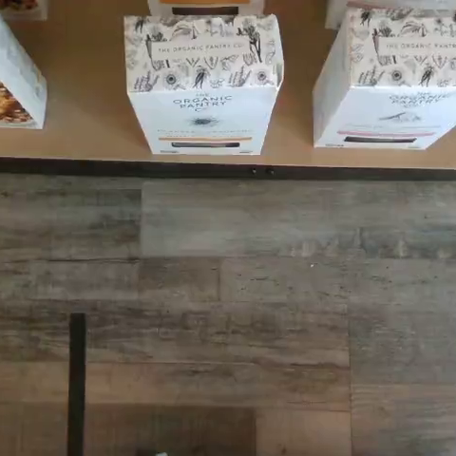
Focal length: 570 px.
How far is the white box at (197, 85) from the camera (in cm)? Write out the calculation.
Actual size ≈ 12.0 cm
Edges: (127, 86), (280, 84)
Apparent size = sqrt((280 - 127)^2 + (86 - 84)^2) = 153 px
Depth = focal length * actual size / apparent size = 570 * 12.0 / 153 = 44.7 cm
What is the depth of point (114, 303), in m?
0.680
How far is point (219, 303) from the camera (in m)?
0.677
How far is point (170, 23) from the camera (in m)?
0.453
